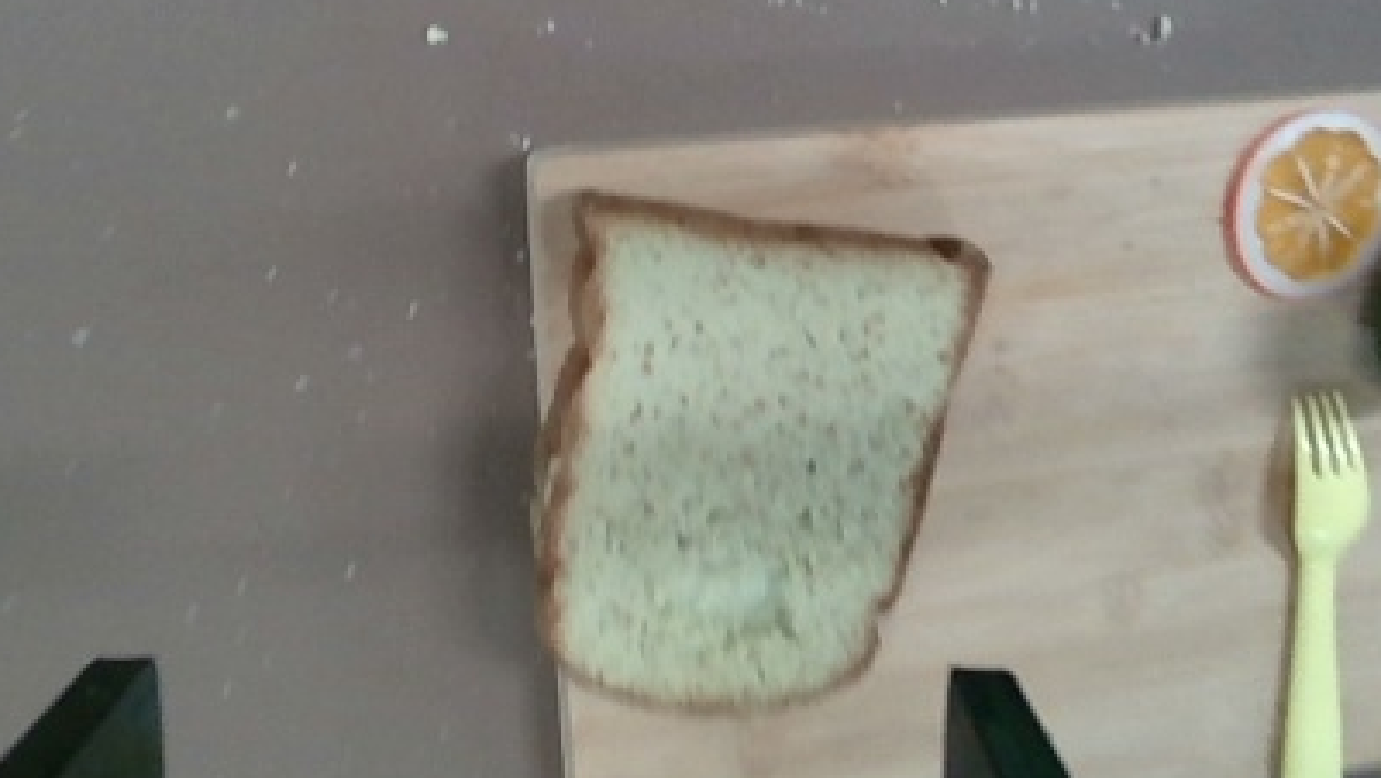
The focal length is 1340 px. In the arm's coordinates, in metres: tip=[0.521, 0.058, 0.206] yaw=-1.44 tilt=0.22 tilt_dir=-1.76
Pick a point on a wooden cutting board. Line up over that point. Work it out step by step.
Wooden cutting board: pixel (1096, 659)
Going straight down, the gripper lands at: (448, 295)
Offset right in the image ~ 0.198 m
Offset up in the image ~ -0.132 m
Image right, in the arm's axes = (cos(yaw), sin(yaw)) = (cos(-1.44), sin(-1.44)) = (0.130, -0.991)
Image up, in the arm's axes = (-sin(yaw), cos(yaw)) = (0.991, 0.130)
Move = offset right * image right + offset up * image up = 0.198 * (0.130, -0.991) + (-0.132) * (0.991, 0.130) = (-0.105, -0.213) m
Target = tip + move = (0.521, 0.058) + (-0.105, -0.213) = (0.416, -0.155) m
Distance to move = sqrt((-0.105)**2 + (-0.213)**2) = 0.237 m
Lined up before the move (within 0.02 m)? 0.237 >= 0.02, so no
